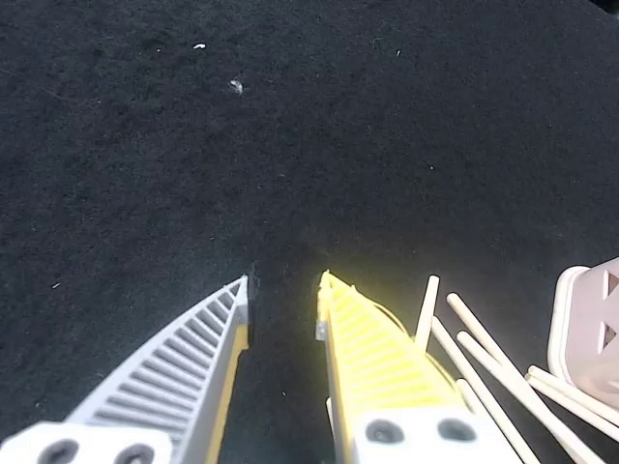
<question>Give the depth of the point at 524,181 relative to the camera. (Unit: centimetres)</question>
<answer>It's 24.7 cm away.</answer>
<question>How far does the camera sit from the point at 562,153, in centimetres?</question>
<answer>Around 26.3 cm.</answer>
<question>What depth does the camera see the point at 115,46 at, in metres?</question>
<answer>Approximately 0.219 m.</answer>
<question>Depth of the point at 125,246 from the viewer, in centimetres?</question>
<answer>The depth is 18.4 cm.</answer>
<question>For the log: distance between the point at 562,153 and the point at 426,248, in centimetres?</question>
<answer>Somewhere around 11.8 cm.</answer>
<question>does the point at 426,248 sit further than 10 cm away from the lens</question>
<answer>yes</answer>
